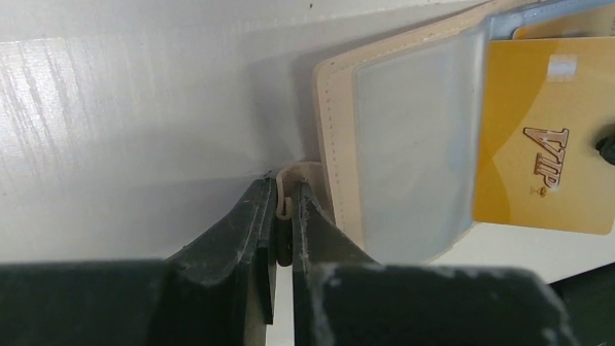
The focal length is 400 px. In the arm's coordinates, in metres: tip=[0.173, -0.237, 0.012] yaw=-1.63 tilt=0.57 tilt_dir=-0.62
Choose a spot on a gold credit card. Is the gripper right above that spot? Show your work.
Gold credit card: at (607, 20)
Where the gripper would land: (283, 176)
Error right in the picture ≈ 0.131 m
Error up in the picture ≈ 0.056 m
Picture right, in the arm's axes = (cos(yaw), sin(yaw)) = (cos(-1.63), sin(-1.63)) = (-0.059, -0.998)
Picture up, in the arm's axes = (-sin(yaw), cos(yaw)) = (0.998, -0.059)
Move = error right × picture right + error up × picture up = 0.131 × (-0.059, -0.998) + 0.056 × (0.998, -0.059) = (0.048, -0.134) m
New position = tip + move = (0.173, -0.237) + (0.048, -0.134) = (0.221, -0.371) m
Length of the move = √(0.048² + (-0.134)²) = 0.142 m
Lined up (within 0.02 m)? 0.142 ≥ 0.02, so no
